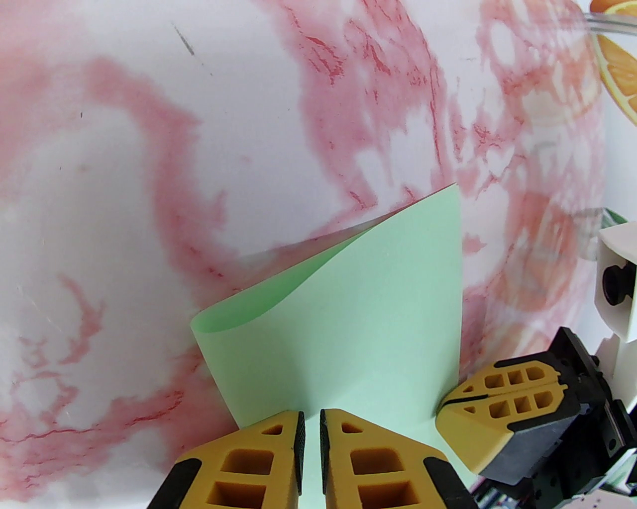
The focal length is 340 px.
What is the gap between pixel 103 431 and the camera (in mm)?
60

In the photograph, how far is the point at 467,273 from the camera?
0.408ft

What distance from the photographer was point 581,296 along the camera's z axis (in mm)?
369

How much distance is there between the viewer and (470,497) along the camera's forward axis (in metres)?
0.046

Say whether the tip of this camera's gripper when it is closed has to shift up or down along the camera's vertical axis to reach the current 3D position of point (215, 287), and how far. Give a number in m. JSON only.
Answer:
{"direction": "up", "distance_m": 0.039}

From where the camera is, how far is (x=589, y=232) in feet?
1.033

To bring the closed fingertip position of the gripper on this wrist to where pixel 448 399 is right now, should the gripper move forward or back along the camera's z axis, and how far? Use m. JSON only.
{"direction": "forward", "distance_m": 0.047}

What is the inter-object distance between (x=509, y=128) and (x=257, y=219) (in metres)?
0.125

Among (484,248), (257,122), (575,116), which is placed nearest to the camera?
(257,122)

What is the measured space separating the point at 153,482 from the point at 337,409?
59 mm

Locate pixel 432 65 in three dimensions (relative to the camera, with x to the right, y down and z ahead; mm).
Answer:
(40, -61, 89)

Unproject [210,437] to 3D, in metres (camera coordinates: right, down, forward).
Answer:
(-0.026, 0.049, 0.077)

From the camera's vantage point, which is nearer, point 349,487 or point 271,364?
point 349,487

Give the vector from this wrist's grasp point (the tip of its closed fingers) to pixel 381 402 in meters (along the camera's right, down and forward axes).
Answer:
(0.032, 0.009, 0.022)

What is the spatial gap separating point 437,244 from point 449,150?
32 mm

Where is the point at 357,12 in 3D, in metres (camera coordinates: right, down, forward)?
(0.013, -0.064, 0.070)

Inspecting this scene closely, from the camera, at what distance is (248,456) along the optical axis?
69 millimetres

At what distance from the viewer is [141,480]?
0.223ft

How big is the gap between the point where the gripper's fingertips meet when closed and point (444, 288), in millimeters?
69

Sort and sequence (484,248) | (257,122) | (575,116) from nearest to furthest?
(257,122) → (484,248) → (575,116)

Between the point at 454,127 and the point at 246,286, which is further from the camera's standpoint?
the point at 454,127

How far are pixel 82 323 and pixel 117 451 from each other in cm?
3.7

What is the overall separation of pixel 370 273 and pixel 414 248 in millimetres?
19

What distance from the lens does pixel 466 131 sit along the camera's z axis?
4.12 inches

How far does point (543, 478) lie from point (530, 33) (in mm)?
256

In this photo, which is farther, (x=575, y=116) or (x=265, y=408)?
(x=575, y=116)

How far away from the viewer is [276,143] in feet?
0.225
